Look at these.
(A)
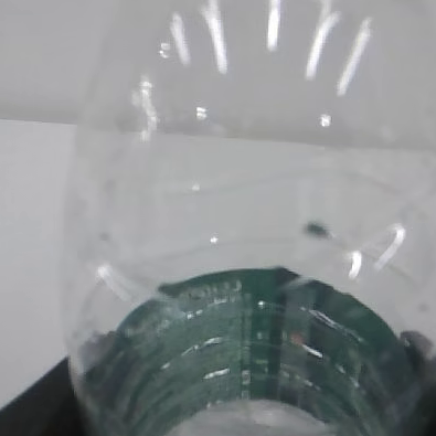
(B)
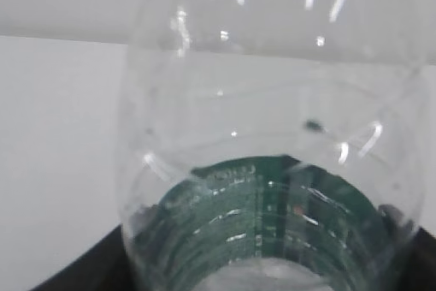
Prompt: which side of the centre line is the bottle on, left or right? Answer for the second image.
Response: Right.

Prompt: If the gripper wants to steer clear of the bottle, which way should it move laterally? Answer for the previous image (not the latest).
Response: Left.

